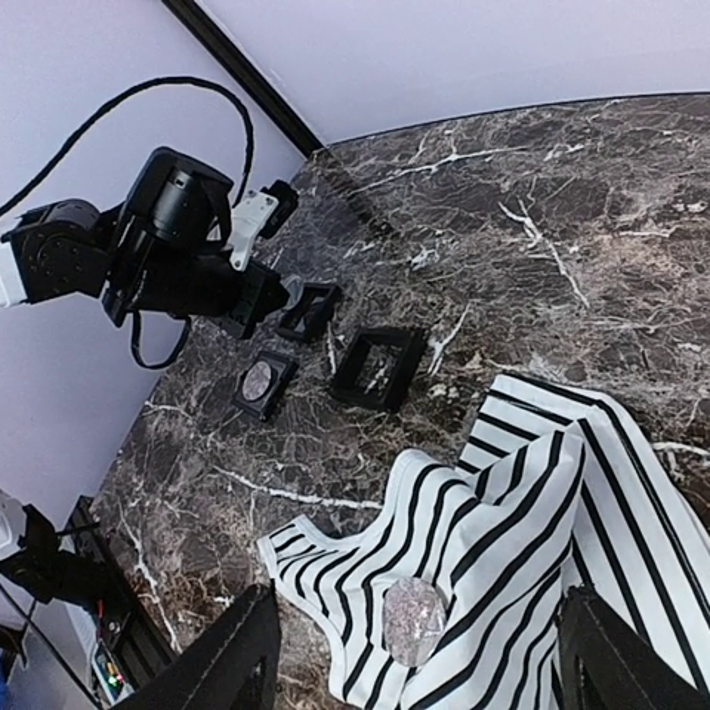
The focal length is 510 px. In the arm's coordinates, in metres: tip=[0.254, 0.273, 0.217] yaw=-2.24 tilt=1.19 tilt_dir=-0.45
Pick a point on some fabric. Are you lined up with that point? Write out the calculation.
Fabric: pixel (487, 539)
Spot straight below the gripper: (604, 658)
Gap right in the picture: about -0.027 m
Gap up in the picture: about 0.053 m
Picture right, in the arm's axes = (cos(yaw), sin(yaw)) = (cos(-2.24), sin(-2.24)) = (-0.620, -0.784)
Picture up, in the arm's axes = (-sin(yaw), cos(yaw)) = (0.784, -0.620)
Move = gap right * picture right + gap up * picture up = -0.027 * (-0.620, -0.784) + 0.053 * (0.784, -0.620) = (0.058, -0.012) m
Goal = tip + move = (0.254, 0.273) + (0.058, -0.012) = (0.312, 0.261) m
Length of the move = sqrt(0.058^2 + (-0.012)^2) = 0.059 m
Lined up (within 0.02 m)? 0.059 >= 0.02, so no
